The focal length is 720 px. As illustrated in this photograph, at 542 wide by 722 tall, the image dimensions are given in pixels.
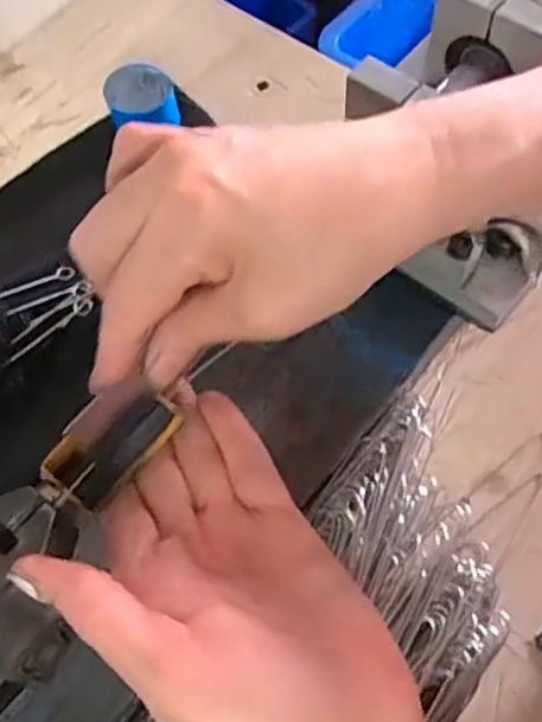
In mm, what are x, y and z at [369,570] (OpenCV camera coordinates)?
(51, 108, 372)

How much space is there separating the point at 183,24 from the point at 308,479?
40.2 centimetres

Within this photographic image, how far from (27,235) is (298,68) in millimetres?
248

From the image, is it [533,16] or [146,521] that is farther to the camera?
[533,16]

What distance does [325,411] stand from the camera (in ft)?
1.327

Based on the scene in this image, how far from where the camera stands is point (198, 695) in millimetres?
209

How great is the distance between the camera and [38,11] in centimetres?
59.9

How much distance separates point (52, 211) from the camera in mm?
504

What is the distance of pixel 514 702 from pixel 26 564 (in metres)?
0.273

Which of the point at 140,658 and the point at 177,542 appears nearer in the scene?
the point at 140,658

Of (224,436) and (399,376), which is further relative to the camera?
(399,376)

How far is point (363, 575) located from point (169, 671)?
17.8cm

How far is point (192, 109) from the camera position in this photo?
54.4cm

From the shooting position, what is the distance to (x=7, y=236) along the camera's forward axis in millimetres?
495

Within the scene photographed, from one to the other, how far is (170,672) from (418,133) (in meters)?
0.179

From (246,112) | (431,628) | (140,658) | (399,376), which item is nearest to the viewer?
(140,658)

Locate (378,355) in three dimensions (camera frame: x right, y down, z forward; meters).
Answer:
(0.062, -0.003, 0.414)

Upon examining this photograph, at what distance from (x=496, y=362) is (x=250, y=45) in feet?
1.061

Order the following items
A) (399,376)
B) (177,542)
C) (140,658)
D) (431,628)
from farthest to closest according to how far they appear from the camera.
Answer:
(399,376)
(431,628)
(177,542)
(140,658)

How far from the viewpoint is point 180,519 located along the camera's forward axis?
0.872 feet

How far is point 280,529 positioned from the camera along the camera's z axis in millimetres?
268

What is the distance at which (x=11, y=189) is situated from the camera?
521mm

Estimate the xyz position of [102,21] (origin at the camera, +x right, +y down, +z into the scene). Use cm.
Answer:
(-14.0, -28.2, 59.3)
